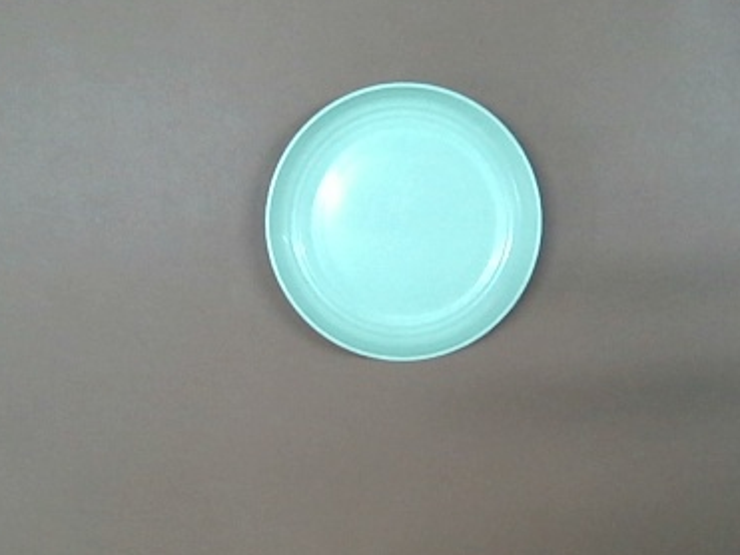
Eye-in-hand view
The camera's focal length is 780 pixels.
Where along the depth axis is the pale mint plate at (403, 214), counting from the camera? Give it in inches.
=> The depth is 22.8 in.
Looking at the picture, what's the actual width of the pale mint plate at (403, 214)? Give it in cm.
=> The pale mint plate at (403, 214): about 20.0 cm.
